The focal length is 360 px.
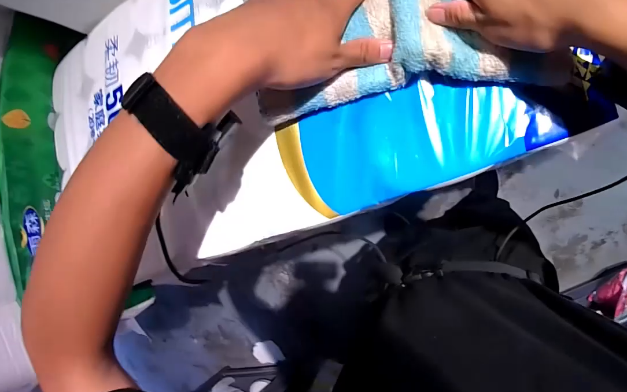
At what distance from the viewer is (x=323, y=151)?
28.5 cm

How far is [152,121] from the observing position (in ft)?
0.610

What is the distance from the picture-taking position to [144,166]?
168mm

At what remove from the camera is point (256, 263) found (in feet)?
5.241

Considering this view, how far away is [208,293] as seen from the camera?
1756mm

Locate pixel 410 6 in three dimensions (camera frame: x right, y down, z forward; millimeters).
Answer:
(64, -139, 227)

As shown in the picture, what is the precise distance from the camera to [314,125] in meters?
0.285

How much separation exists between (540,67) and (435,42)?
8.1 centimetres

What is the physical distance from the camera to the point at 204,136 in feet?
0.671

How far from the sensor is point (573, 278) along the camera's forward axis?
1148 millimetres

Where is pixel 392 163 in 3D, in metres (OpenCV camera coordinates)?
(0.061, -0.025, 0.269)

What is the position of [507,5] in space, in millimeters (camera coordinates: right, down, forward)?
(113, -120, 173)

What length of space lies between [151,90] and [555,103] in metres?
0.280

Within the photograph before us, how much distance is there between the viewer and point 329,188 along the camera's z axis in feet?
0.938
